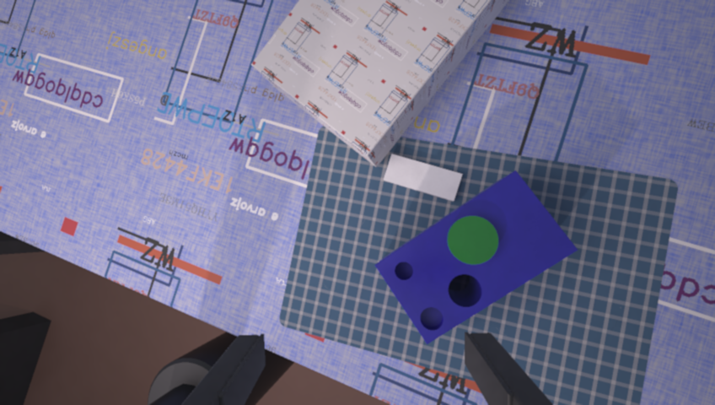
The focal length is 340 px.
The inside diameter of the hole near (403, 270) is 1.3 cm.
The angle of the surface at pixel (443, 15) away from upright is 90°.
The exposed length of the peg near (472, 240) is 0.7 cm.
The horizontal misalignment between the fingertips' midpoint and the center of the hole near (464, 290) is 5.3 cm.
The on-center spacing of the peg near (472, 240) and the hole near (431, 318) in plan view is 6.4 cm.
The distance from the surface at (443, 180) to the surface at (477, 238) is 8.1 cm.
